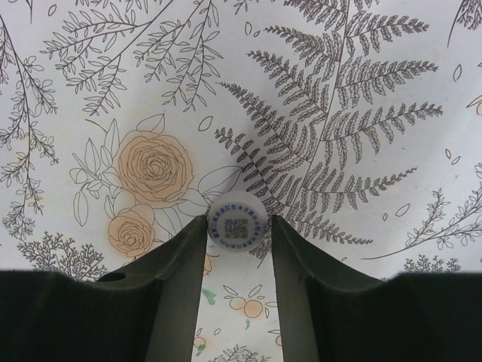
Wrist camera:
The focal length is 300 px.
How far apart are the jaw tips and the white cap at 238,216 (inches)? Distance is 0.3 in.
